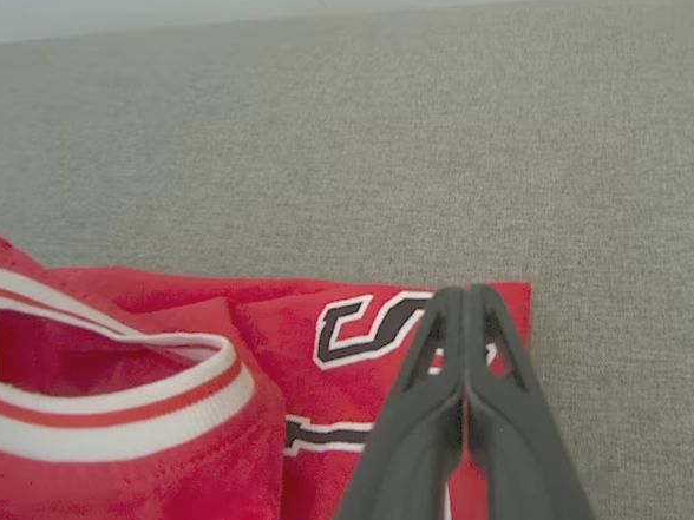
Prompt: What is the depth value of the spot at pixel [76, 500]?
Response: about 156 mm

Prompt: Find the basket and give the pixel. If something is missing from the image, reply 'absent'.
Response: absent

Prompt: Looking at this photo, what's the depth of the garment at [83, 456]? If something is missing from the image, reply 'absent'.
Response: about 158 mm

